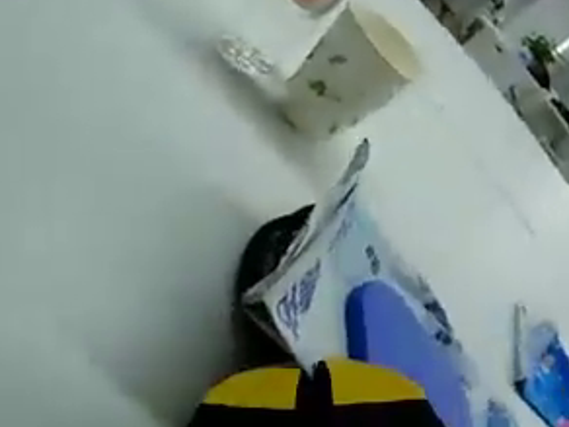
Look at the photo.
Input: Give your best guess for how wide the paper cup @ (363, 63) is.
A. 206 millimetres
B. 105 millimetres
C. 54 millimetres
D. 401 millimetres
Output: C
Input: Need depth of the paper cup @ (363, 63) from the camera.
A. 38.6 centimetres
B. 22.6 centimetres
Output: B
